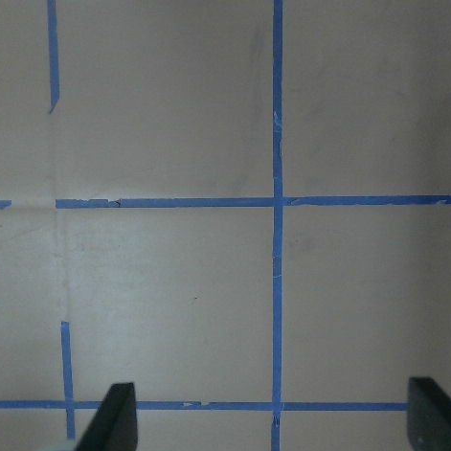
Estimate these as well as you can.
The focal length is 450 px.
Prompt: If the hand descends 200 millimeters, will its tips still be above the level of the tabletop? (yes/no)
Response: Yes

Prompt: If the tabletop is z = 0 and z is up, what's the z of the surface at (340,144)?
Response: Around 0 millimeters

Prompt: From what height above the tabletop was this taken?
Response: Around 496 millimeters

